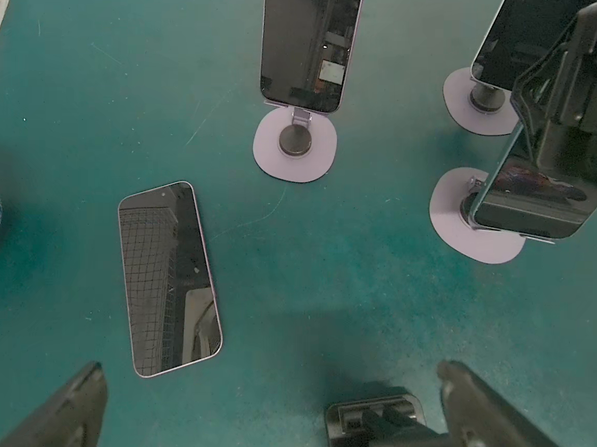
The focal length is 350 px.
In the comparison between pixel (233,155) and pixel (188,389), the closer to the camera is pixel (188,389).
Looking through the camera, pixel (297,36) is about 21.3 cm away.
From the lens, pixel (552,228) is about 25.8 cm away.
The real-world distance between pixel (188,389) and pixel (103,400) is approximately 19.0 cm.
